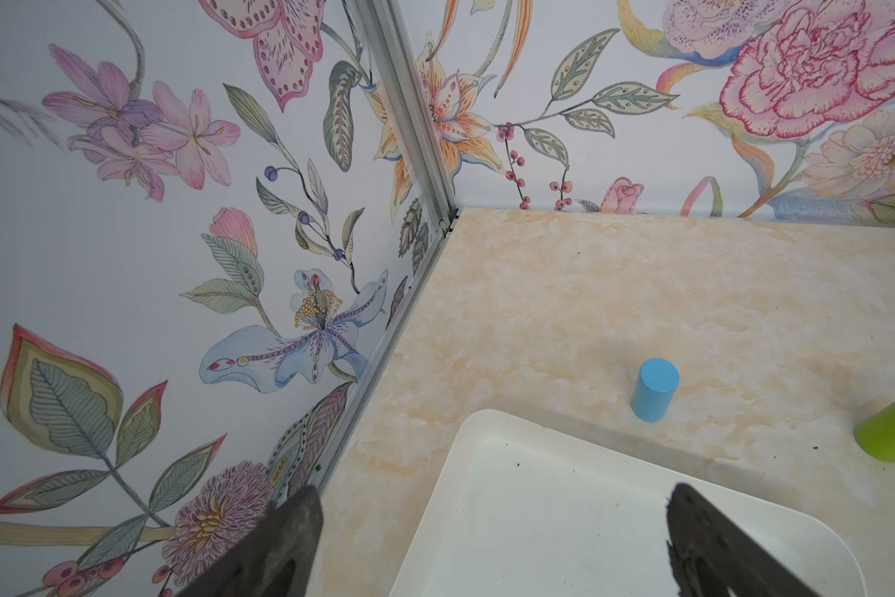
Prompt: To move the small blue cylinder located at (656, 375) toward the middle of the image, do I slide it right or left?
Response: Left.

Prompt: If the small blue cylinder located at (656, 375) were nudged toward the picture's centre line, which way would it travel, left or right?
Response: Left.

